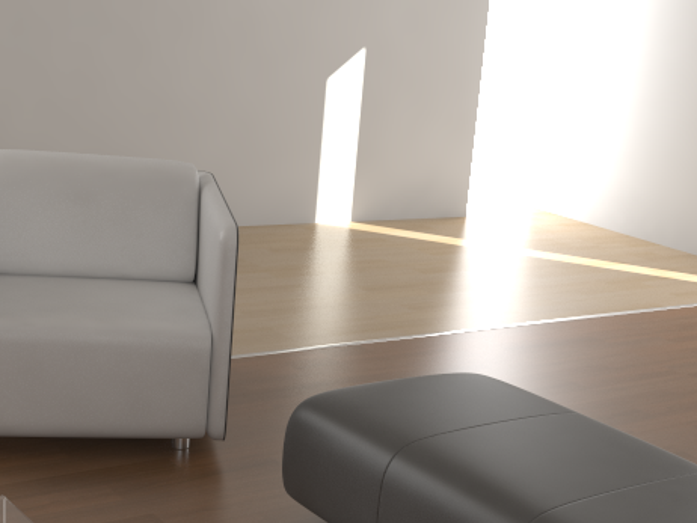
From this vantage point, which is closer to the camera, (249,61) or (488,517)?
(488,517)

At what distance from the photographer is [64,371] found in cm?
356

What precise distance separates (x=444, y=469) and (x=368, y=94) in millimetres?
4535

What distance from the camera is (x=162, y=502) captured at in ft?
11.2

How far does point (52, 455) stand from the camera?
3655 mm

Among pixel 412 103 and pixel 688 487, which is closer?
pixel 688 487

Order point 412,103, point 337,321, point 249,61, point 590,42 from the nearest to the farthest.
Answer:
point 337,321 → point 249,61 → point 412,103 → point 590,42

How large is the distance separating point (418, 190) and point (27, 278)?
12.4ft

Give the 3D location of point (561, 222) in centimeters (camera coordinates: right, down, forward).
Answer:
(127, -23, 792)

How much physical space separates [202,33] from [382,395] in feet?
12.0

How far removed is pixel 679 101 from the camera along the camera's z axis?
734cm

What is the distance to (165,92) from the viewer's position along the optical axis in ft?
21.4

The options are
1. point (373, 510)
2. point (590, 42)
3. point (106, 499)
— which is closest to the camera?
point (373, 510)

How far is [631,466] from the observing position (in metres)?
2.92

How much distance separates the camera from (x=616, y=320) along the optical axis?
18.6ft

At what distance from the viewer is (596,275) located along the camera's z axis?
6546 mm

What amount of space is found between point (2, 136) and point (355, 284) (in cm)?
170

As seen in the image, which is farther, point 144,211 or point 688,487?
point 144,211

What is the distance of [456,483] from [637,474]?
0.41 meters

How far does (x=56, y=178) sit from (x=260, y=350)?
105cm

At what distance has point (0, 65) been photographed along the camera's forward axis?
19.8ft

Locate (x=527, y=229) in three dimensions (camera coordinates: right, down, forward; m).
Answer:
(1.02, -0.18, 7.57)

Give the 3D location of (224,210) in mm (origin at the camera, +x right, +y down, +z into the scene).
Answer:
(-345, -142, 3785)
